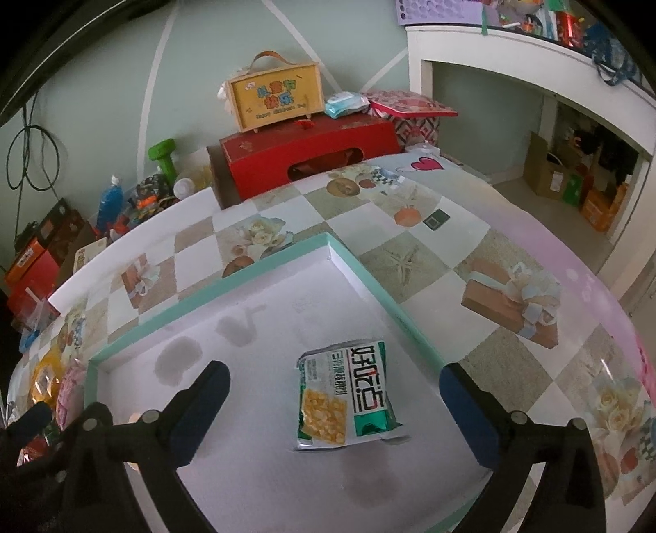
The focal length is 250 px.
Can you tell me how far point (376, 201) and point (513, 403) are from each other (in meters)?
0.25

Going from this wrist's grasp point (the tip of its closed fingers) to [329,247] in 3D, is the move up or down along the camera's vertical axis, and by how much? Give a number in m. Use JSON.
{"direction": "up", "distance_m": 0.075}

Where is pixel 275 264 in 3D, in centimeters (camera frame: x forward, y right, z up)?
(21.3, -4.9, 2.2)

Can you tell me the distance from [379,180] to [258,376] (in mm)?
274

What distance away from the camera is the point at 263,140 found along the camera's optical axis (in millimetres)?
410

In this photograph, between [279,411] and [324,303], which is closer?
[279,411]

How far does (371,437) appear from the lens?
11.3 centimetres

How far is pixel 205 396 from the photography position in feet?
0.27

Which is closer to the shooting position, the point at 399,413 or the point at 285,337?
the point at 399,413

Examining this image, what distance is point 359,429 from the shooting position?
117 millimetres

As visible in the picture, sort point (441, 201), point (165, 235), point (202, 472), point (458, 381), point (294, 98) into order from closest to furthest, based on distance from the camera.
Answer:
point (458, 381), point (202, 472), point (441, 201), point (165, 235), point (294, 98)

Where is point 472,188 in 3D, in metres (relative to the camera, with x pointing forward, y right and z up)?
(0.291, 0.193, 0.140)

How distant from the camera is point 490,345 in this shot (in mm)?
159

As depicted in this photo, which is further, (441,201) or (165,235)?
(165,235)

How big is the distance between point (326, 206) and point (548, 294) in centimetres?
25.3

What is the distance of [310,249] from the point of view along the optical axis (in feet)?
0.73

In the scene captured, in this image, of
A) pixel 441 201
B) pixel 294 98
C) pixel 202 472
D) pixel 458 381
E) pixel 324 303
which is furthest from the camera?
pixel 294 98

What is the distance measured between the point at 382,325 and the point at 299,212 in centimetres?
17.4

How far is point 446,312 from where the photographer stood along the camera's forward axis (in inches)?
7.25

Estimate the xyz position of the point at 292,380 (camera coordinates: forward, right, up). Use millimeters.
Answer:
(168, -28, -64)

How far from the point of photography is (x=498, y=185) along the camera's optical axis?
109.4 centimetres

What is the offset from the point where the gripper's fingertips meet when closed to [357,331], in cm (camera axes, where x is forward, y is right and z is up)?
(5.7, 1.8, 0.6)

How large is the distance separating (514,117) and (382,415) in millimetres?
1489

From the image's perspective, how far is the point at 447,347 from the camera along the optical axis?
167 millimetres

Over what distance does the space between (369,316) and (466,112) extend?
1.01 metres

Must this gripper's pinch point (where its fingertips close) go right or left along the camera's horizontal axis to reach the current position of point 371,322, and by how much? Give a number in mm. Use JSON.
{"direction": "right", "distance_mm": 28}

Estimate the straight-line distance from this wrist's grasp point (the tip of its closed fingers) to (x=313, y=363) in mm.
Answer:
23
